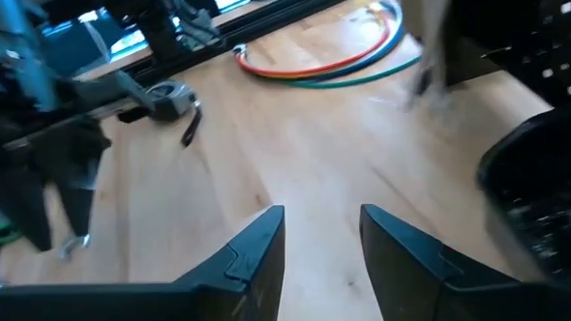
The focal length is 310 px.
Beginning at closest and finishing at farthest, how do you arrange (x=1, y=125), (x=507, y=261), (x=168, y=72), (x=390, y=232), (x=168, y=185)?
(x=390, y=232) < (x=507, y=261) < (x=1, y=125) < (x=168, y=185) < (x=168, y=72)

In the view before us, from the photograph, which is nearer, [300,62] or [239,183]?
[239,183]

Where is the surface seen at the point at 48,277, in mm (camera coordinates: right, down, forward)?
(-209, 104, 280)

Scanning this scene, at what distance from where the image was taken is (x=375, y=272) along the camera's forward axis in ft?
0.292

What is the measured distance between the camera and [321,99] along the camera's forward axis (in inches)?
13.91

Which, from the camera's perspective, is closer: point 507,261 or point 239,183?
point 507,261

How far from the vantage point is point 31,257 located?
12.02 inches

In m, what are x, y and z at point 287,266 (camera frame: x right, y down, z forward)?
(0.002, 0.076, 0.224)

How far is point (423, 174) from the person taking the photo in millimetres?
245

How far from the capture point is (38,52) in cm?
25.0

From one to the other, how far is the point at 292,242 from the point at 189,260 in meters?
0.086

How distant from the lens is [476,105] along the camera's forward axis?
0.922 feet

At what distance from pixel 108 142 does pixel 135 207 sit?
7.9 cm

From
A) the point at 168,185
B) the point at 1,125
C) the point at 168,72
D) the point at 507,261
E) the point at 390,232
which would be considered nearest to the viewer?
the point at 390,232

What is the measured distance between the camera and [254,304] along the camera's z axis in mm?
62

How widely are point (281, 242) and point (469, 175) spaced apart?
20.3 cm

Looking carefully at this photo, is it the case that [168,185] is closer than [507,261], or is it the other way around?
[507,261]

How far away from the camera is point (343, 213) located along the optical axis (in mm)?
242

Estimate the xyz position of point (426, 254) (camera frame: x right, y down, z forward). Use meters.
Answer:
(0.031, 0.021, 0.067)

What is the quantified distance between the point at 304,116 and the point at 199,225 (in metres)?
0.156

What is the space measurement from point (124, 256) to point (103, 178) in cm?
13.1

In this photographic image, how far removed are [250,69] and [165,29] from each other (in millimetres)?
165

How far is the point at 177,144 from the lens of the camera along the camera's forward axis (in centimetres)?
36.9
